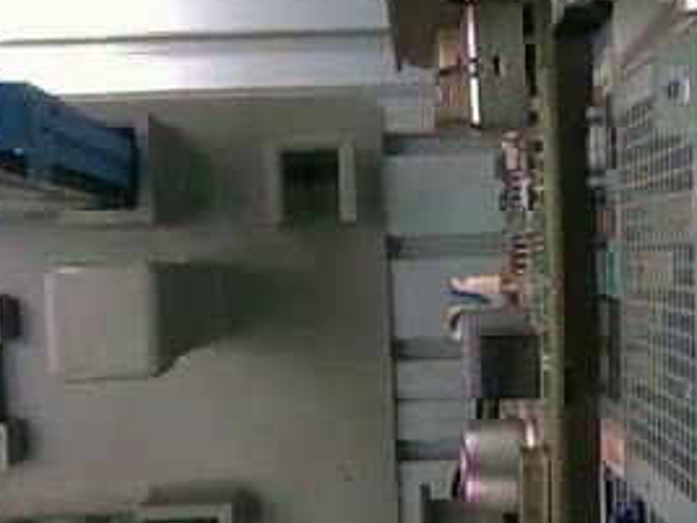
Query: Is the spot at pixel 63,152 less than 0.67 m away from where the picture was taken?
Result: Yes
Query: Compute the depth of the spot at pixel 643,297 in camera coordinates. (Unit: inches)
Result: 12.1 in
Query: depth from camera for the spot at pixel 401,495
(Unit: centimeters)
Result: 39.8 cm
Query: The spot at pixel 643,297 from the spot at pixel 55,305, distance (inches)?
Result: 6.7 in
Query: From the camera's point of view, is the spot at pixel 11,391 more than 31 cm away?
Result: Yes
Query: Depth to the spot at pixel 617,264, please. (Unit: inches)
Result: 13.5 in
